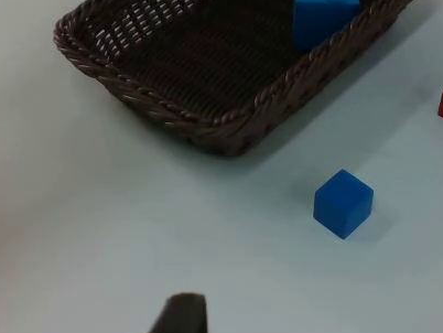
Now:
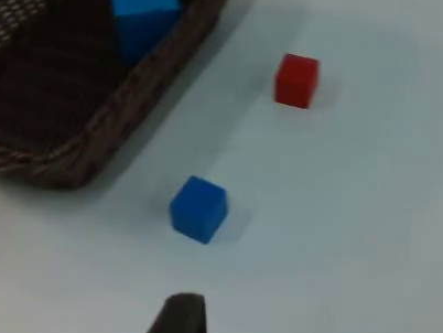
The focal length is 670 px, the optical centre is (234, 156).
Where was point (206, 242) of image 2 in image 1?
[343, 237]
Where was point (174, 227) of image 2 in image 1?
[314, 216]
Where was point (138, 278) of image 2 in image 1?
[272, 255]
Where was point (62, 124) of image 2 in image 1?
[226, 95]
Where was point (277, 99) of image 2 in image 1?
[441, 113]
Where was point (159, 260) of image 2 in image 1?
[294, 243]
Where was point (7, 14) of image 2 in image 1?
out of view
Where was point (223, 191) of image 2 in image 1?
[370, 191]
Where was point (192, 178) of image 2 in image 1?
[342, 171]
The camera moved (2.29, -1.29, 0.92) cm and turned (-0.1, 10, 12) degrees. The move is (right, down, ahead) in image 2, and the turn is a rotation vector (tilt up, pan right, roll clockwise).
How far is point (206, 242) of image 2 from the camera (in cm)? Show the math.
Match in image 1: (343, 237)
Lens distortion: small
Without the rotation = (343, 237) rotated by (0.1, -10, -12) degrees = (240, 223)
Shift in x = 240 − 206 = 34 px
Pixels from centre = 240 − 234 = 6 px
Depth = (focal length × move right − pixels from centre × move ahead) ÷ shift = (670 × 2.29 − 6 × 0.92) ÷ 34 = (1534.3 − 5.52) ÷ 34 = 1528.78 ÷ 34 = 45.0 cm
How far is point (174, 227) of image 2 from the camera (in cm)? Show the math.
Match in image 1: (314, 216)
Lens distortion: small
Without the rotation = (314, 216) rotated by (0.1, -10, -12) degrees = (208, 209)
Shift in x = 208 − 174 = 34 px
Pixels from centre = 208 − 234 = -26 px
Depth = (focal length × move right − pixels from centre × move ahead) ÷ shift = (670 × 2.29 − (-26) × 0.92) ÷ 34 = (1534.3 − (-23.92)) ÷ 34 = 1558.22 ÷ 34 = 45.8 cm
